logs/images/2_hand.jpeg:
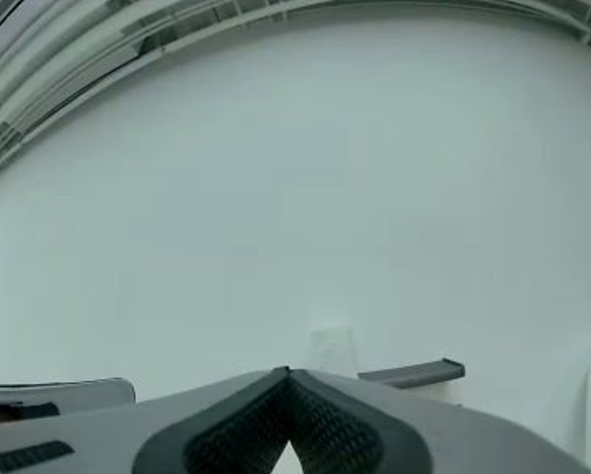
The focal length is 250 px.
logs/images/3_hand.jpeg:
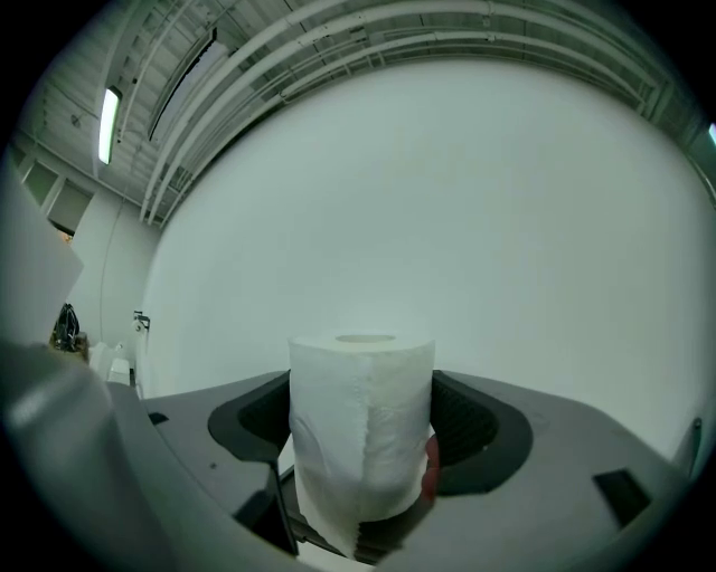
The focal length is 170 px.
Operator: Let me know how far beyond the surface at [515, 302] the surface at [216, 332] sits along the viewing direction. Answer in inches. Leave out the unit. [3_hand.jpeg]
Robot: 5.3
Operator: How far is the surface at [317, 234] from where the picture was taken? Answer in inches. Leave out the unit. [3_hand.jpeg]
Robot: 9.6
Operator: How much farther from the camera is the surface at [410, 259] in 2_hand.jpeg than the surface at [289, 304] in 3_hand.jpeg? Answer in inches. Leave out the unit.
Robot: 13.4
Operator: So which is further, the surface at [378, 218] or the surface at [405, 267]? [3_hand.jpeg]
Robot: surface at [378, 218]
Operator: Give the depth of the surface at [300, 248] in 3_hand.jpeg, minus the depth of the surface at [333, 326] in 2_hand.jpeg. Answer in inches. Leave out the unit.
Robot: -11.3
